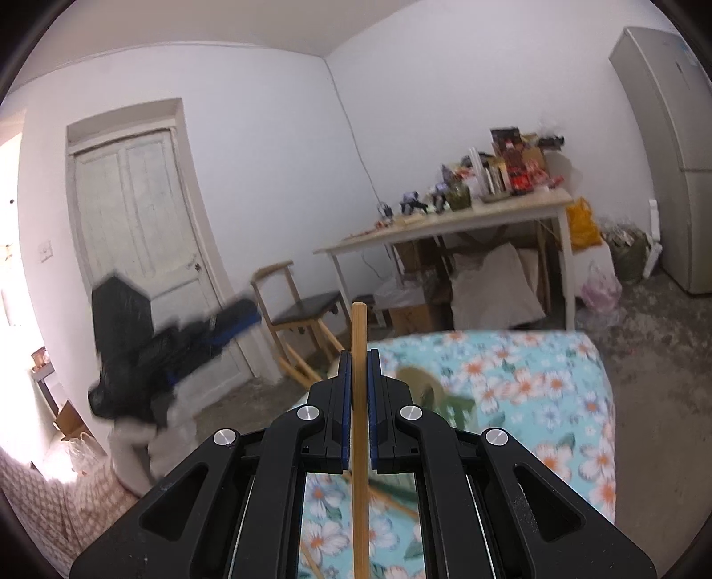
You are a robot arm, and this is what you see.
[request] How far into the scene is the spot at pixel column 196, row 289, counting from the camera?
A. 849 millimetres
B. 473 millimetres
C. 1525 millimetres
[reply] C
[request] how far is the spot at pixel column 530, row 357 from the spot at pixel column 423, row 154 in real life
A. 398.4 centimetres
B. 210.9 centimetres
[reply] B
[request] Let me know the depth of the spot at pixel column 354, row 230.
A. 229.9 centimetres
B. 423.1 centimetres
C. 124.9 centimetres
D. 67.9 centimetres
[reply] A
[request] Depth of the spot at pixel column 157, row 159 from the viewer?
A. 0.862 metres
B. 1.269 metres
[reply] B
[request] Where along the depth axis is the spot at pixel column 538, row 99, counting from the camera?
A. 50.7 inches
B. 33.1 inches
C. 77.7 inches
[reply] A
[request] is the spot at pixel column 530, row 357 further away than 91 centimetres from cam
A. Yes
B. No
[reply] B
